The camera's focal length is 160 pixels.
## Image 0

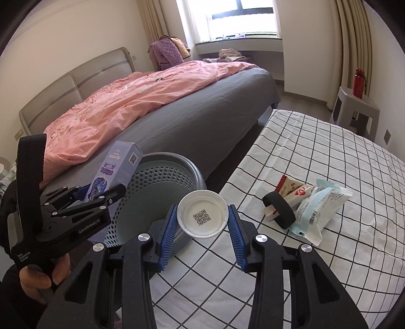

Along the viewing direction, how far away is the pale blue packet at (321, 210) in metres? 0.162 metres
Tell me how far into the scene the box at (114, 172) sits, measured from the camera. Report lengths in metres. 0.184 metres
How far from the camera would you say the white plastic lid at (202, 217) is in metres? 0.122 metres
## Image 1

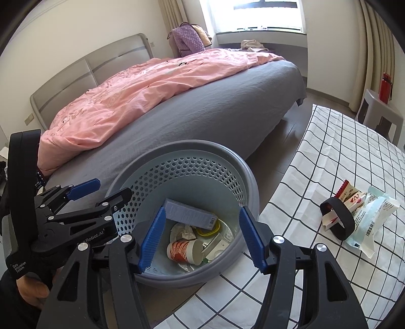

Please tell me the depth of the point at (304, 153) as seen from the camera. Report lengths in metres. 0.236 metres
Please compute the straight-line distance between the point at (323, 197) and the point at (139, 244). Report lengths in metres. 0.247 metres
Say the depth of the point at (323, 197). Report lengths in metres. 0.183 metres
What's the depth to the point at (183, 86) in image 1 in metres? 0.451 metres
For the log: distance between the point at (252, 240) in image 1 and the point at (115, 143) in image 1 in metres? 0.375 metres
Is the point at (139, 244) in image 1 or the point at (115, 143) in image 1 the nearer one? The point at (139, 244) in image 1
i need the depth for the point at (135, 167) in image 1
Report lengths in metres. 0.302 metres
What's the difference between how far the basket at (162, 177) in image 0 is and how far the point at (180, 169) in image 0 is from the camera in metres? 0.055 metres
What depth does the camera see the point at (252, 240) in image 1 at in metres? 0.084 metres
